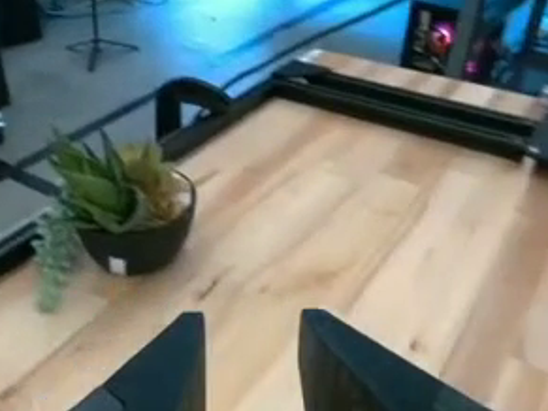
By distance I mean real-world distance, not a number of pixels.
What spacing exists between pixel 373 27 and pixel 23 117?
2.167 metres

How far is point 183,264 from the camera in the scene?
502 millimetres

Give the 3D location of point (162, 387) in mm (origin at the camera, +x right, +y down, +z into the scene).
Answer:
(-14, 22, 73)

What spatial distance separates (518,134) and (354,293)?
0.341 m

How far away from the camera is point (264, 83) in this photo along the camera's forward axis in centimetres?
78.9

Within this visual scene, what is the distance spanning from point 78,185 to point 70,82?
280.2cm

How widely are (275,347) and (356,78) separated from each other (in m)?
0.486

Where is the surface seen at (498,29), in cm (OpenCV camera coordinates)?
(88.4, -70.1, 258.4)

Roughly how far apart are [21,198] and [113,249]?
1813 millimetres

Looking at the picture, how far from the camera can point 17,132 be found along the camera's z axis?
251.4cm

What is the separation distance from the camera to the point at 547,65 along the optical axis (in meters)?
2.788

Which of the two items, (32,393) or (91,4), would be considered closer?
(32,393)

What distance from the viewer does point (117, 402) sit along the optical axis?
68mm

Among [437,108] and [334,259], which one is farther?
[437,108]

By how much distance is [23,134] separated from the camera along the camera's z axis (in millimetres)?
2500

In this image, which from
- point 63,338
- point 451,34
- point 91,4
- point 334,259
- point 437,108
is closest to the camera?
point 63,338

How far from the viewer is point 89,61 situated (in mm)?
3262

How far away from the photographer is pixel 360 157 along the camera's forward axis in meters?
0.678

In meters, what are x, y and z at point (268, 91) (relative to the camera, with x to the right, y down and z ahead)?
(-0.010, -0.144, 0.789)

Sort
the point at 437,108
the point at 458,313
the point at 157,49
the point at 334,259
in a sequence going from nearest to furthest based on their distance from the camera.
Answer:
1. the point at 458,313
2. the point at 334,259
3. the point at 437,108
4. the point at 157,49

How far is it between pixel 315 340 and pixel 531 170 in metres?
0.636

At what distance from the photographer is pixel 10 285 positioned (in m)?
0.462

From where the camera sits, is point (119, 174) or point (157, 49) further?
point (157, 49)
